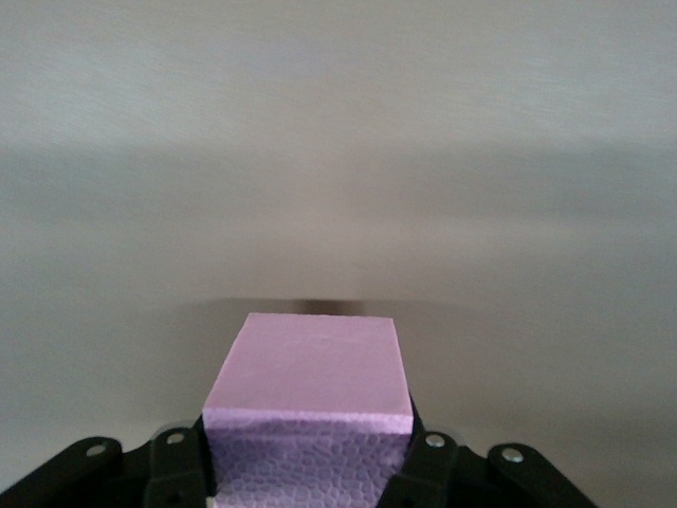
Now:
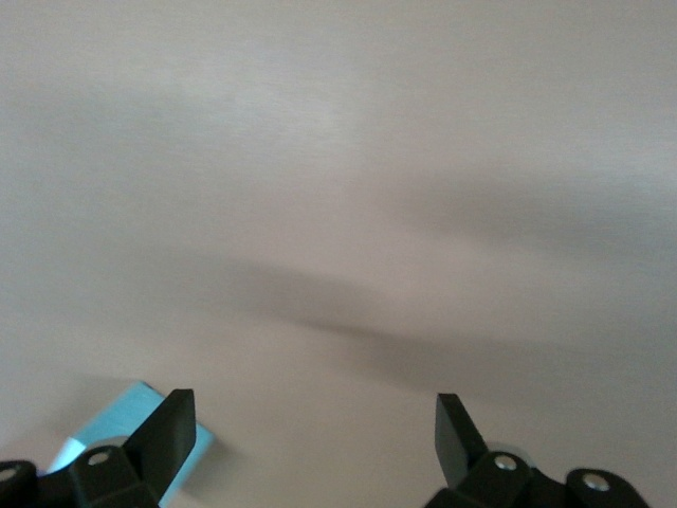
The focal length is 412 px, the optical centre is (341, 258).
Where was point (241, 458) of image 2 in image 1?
out of view
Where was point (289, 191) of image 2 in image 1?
out of view
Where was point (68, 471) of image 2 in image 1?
on the gripper
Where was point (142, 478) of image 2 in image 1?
on the gripper
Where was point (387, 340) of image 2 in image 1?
out of view
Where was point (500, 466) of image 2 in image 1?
on the gripper
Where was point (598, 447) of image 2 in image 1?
[179, 251]
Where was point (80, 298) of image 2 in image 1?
out of view
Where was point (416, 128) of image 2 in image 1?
out of view
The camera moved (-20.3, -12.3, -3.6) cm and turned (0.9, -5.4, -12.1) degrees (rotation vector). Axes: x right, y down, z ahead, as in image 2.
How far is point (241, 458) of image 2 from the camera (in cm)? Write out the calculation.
In image 1: out of view, so can't triangulate
Depth ≈ 27.9 cm
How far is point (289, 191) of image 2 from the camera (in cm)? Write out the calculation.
In image 1: out of view, so can't triangulate
Depth ≈ 22.8 cm
